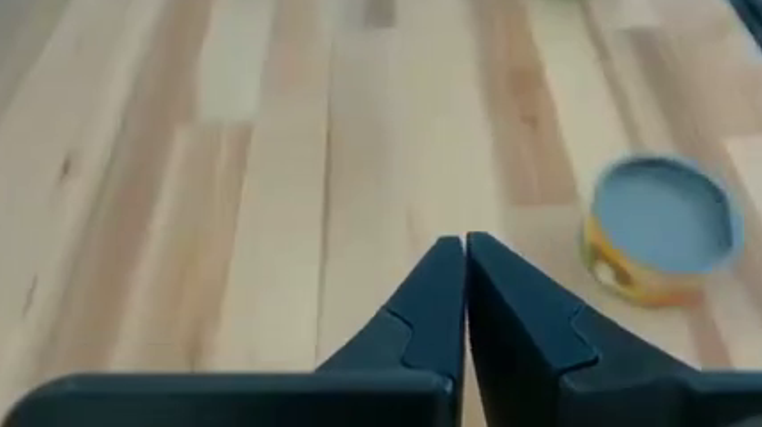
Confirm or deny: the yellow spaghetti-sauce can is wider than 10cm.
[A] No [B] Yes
A
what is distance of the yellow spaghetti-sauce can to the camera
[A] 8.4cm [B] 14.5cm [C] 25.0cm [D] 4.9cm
C
